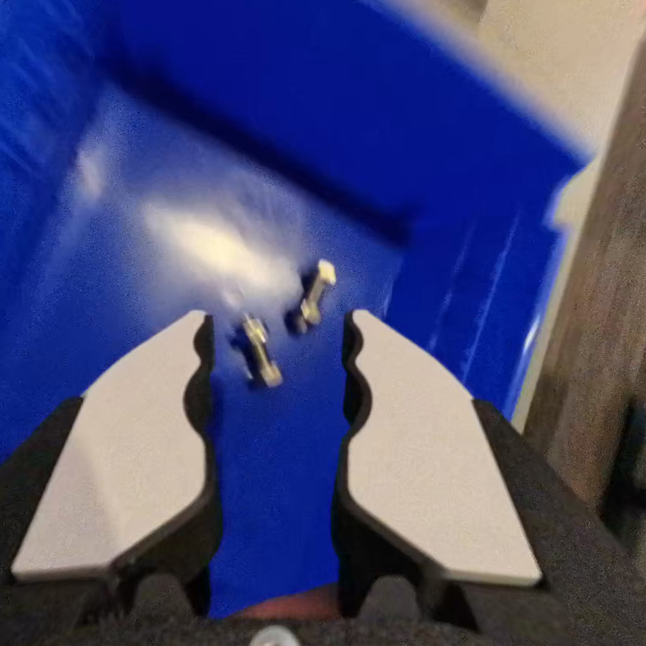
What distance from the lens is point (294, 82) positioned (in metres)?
0.208

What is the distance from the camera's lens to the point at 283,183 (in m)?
0.256

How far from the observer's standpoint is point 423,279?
10.33 inches

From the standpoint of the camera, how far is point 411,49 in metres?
0.179

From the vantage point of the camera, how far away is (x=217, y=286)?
0.238 meters

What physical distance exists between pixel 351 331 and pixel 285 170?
0.546ft

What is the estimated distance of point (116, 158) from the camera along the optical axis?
0.219 m

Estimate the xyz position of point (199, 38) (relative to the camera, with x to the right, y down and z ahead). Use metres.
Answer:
(-0.055, -0.123, 0.198)

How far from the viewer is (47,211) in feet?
0.638

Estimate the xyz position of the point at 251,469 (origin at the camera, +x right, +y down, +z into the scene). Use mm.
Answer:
(-42, 83, 242)

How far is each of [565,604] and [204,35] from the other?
0.740 ft

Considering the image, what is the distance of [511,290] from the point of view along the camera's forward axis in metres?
0.210

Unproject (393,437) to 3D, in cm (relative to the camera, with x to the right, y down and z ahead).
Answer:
(1.2, 2.2, 8.4)

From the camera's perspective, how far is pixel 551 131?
196 mm
